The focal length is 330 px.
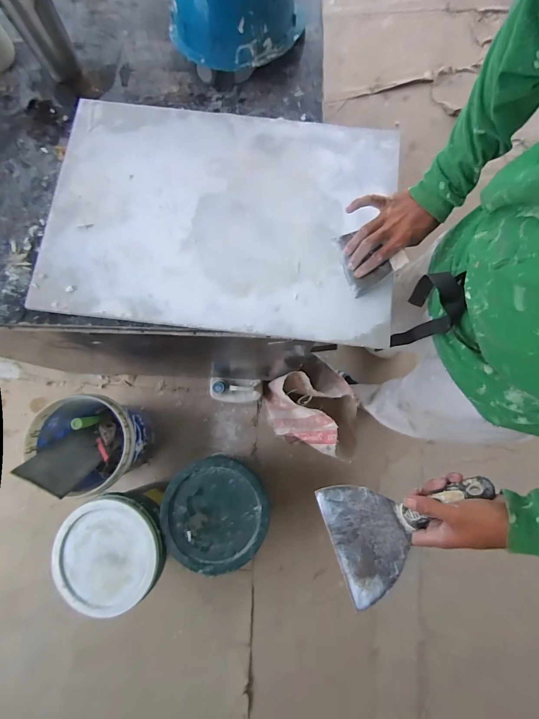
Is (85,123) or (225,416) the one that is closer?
(85,123)

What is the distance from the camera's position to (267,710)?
1131 mm

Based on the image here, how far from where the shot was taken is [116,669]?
1122mm

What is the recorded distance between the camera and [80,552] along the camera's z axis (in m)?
0.92

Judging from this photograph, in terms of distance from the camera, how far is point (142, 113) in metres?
0.61

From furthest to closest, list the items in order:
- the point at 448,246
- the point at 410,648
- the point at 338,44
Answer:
the point at 338,44 → the point at 410,648 → the point at 448,246

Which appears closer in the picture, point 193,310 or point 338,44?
point 193,310

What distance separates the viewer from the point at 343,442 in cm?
106.9

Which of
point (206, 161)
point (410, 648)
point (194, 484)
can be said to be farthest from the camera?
point (410, 648)

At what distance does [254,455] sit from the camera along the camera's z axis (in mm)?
1261

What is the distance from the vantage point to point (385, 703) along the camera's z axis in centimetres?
112.2

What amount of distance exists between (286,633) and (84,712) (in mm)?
687

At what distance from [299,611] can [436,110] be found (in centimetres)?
220.7

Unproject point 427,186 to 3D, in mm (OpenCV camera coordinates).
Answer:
(231, -254, 489)

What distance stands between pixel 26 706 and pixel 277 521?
0.95 meters

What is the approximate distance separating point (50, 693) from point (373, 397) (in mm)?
1403

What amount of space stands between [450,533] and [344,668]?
1204mm

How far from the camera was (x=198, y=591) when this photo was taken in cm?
122.2

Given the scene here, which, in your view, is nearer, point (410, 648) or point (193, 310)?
point (193, 310)

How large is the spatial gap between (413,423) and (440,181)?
465mm

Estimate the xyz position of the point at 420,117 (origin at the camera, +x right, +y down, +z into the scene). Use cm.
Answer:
(68.7, -110.2, 151.7)

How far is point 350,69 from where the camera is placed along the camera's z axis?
59.46 inches

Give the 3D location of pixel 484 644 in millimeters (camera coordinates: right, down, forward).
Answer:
(797, 1056, 1235)
